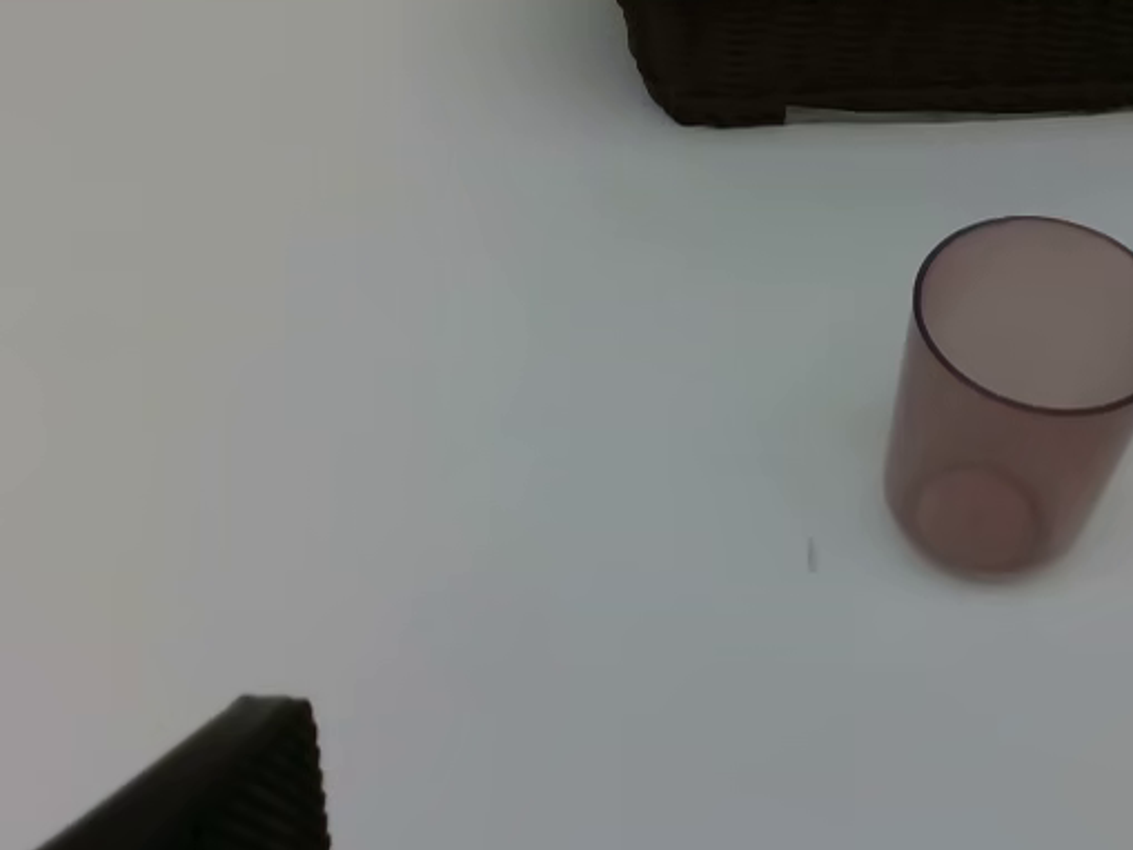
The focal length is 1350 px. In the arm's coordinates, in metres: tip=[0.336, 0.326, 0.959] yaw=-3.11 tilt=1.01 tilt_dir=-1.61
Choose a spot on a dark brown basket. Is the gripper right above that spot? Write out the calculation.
Dark brown basket: pixel (936, 16)
Where the gripper would land: below the picture
Gap right in the picture ≈ 0.097 m
Gap up in the picture ≈ 0.345 m
Picture right, in the arm's axes = (cos(yaw), sin(yaw)) = (cos(-3.11), sin(-3.11)) = (-1.000, -0.032)
Picture up, in the arm's axes = (-sin(yaw), cos(yaw)) = (0.032, -1.000)
Move = gap right * picture right + gap up * picture up = 0.097 * (-1.000, -0.032) + 0.345 * (0.032, -1.000) = (-0.086, -0.348) m
New position = tip + move = (0.336, 0.326) + (-0.086, -0.348) = (0.250, -0.022) m
Length of the move = sqrt((-0.086)^2 + (-0.348)^2) = 0.358 m
Lined up (within 0.02 m)? 0.358 >= 0.02, so no
